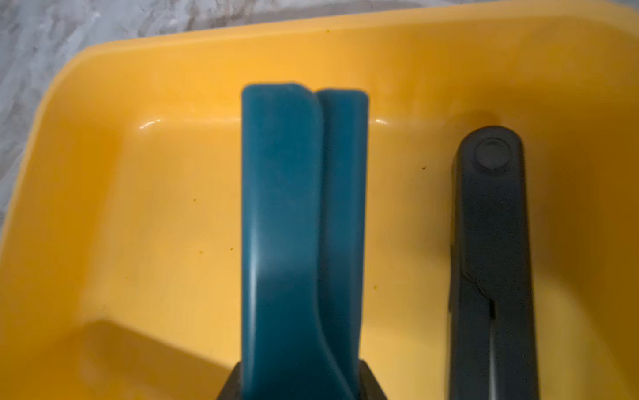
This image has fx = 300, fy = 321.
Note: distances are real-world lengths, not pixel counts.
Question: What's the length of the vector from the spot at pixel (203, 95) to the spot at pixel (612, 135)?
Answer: 9.6 inches

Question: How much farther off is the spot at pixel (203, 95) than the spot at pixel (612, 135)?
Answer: 3.3 inches

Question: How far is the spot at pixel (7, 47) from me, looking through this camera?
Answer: 14.4 inches

